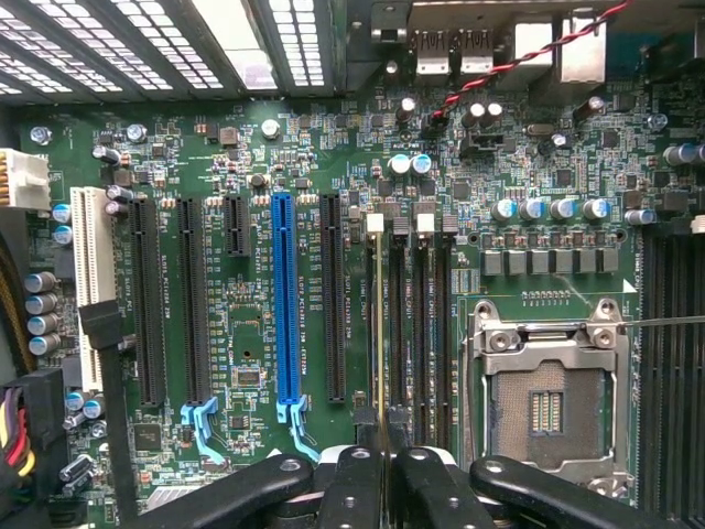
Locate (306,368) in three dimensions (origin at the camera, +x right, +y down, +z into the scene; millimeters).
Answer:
(-20, 44, 195)

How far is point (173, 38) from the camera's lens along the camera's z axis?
0.132 m

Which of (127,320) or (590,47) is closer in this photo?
(590,47)

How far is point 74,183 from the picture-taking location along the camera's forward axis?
18.8cm

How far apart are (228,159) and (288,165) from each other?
0.086 ft

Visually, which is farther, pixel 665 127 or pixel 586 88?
pixel 665 127

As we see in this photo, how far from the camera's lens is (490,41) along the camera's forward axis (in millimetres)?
171

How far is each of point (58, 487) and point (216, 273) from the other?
11.6cm

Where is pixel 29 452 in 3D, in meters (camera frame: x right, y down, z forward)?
(-0.118, 0.067, 0.157)

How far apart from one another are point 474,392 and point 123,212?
0.171m

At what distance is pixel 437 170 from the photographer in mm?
190

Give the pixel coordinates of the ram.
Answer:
(381, 331)

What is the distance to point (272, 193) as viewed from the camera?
19.0 cm

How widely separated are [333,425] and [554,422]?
100 mm

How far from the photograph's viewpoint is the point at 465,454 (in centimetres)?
19.6

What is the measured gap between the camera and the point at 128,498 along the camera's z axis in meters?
0.194

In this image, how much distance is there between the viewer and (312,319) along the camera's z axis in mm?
193
